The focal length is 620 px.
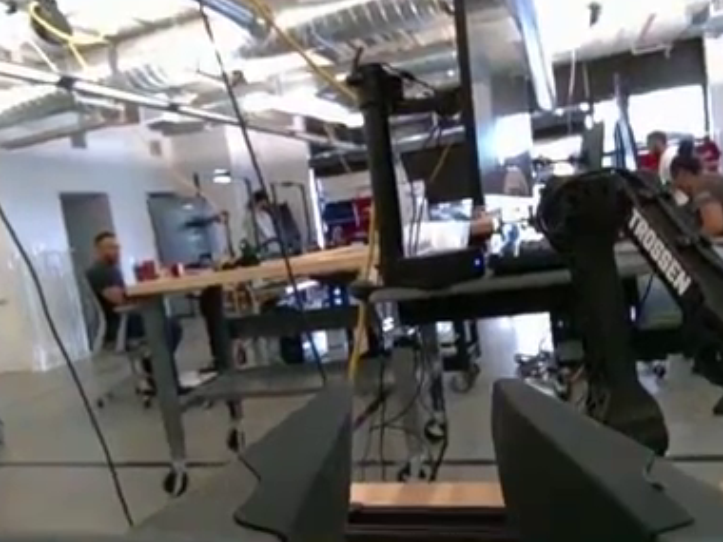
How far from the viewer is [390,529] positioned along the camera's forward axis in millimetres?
758

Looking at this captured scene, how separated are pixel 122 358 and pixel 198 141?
6.617 ft

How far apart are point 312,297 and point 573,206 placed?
110.80 inches

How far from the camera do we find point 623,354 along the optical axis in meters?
0.642

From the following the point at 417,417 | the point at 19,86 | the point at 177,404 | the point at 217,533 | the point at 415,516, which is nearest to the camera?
the point at 217,533

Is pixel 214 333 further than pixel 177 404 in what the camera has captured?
Yes

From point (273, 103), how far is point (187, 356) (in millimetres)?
2586

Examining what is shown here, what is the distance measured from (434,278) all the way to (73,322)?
5.211 m

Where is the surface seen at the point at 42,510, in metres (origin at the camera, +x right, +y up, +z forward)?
(-1.526, -1.149, 2.897)

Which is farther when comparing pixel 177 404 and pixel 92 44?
pixel 92 44

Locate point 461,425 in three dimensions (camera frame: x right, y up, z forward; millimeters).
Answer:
(531, -820, 3224)

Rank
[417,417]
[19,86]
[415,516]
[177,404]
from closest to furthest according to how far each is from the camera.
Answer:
[415,516], [417,417], [177,404], [19,86]

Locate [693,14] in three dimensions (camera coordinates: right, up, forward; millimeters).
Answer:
(2669, 2059, 4980)

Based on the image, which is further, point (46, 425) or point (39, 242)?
point (39, 242)

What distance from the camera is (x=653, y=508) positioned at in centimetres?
6.1

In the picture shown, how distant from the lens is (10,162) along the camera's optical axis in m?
5.449

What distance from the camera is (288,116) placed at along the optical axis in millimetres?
5513

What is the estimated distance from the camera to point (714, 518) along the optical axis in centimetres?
5.8

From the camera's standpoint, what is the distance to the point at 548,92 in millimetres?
5187

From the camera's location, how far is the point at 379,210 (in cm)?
111.8

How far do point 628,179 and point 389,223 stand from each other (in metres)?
0.549

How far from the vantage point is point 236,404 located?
3640 millimetres

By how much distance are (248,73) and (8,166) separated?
2270 millimetres
